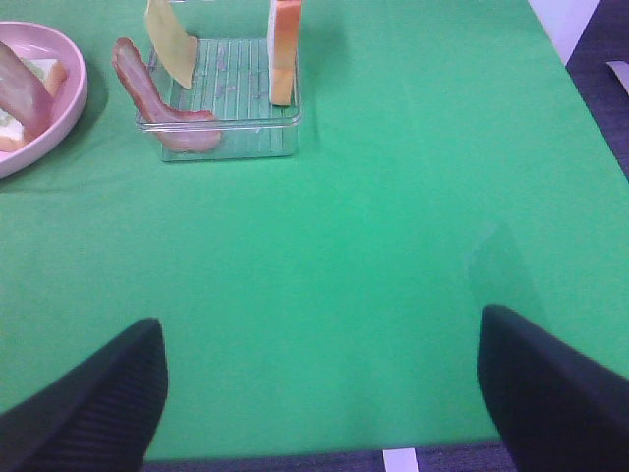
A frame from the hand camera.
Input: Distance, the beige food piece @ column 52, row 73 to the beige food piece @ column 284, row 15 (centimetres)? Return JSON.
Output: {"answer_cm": 24.3}
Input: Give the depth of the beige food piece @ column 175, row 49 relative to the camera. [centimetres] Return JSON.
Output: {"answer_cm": 48.0}
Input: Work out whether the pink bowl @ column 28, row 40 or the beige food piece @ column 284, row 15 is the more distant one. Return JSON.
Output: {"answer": "pink bowl"}
